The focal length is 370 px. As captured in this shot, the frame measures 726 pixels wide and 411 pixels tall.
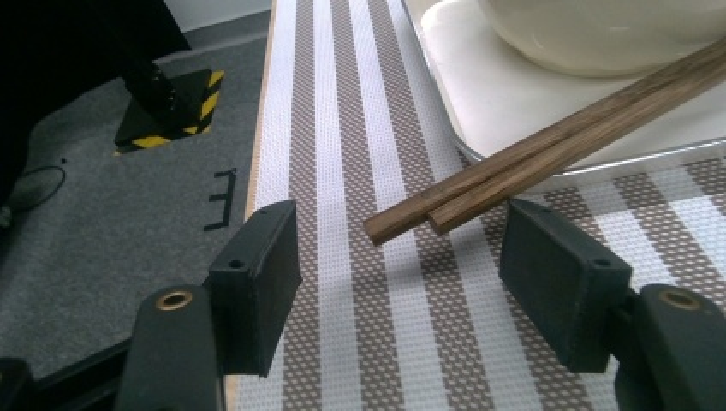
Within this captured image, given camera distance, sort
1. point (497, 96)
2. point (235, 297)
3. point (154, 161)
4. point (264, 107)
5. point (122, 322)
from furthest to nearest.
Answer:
point (154, 161), point (122, 322), point (264, 107), point (497, 96), point (235, 297)

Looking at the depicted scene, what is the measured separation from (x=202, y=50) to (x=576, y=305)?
1.673 m

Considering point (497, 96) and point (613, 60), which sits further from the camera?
point (497, 96)

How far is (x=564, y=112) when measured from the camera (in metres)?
0.141

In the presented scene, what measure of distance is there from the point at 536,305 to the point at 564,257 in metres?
0.014

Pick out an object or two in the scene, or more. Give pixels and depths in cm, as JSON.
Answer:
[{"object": "white square plate", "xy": [514, 103], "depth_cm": 14.7}, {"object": "cream bowl", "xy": [600, 33], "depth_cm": 11.7}]

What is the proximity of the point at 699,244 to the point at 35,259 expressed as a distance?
1.337 m

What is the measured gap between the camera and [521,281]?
0.085 meters

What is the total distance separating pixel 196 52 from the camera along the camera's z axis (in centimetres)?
146.7

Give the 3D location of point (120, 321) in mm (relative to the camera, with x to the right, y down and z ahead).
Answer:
(-550, 261, 834)

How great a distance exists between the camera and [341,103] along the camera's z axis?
6.81 inches

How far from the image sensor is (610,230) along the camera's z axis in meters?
0.113

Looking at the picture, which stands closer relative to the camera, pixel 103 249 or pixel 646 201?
pixel 646 201

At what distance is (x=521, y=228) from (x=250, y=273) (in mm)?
60

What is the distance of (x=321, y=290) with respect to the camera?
0.121m

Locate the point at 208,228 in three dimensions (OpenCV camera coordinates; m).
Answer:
(-0.393, 0.058, 0.936)

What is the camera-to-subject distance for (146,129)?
47.22 inches

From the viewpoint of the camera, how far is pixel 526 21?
0.128m
